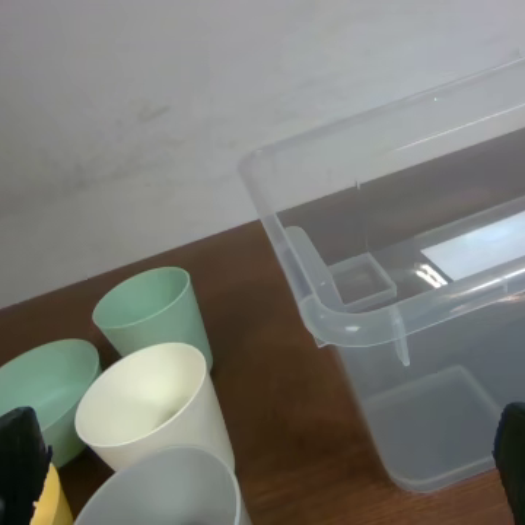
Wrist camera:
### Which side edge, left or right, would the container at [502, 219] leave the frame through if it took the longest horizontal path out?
left

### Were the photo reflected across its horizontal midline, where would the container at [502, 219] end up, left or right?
right

